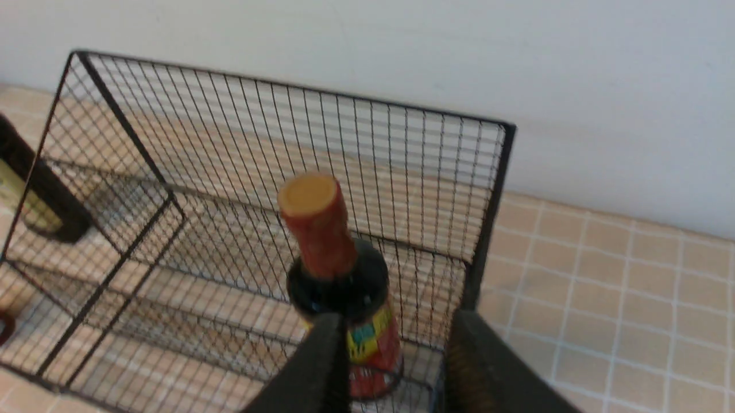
(1) Figure out whether the surface at (490, 73) or the surface at (95, 229) is nearer the camera. Tell me briefly.
Solution: The surface at (490, 73) is in front.
(2) In three-dimensional space, how far apart are the surface at (362, 182) and the surface at (160, 241)? Tell me briefly.
Solution: About 246 mm apart.
(3) between the surface at (248, 388) and the surface at (160, 241) which is further from camera
Tell me briefly.
Solution: The surface at (160, 241) is deeper.
(4) How far away does the surface at (362, 182) sit from the point where this was shot? Tell me briefly.
Solution: I'd estimate 643 mm.
(5) What is the distance between the camera and the surface at (660, 29)? Tell me briefly.
Solution: 420 mm from the camera.
(6) How far off is the surface at (95, 229) from the surface at (248, 388)? Tell me briefly.
Solution: They're about 292 mm apart.
(7) What's the depth of the surface at (18, 351) in this frame? Tell me briefly.
Solution: That's 540 mm.
(8) How far apart are the surface at (660, 29) and the surface at (490, 73) in real space, point to point? Tell me briefly.
Solution: My estimate is 150 mm.
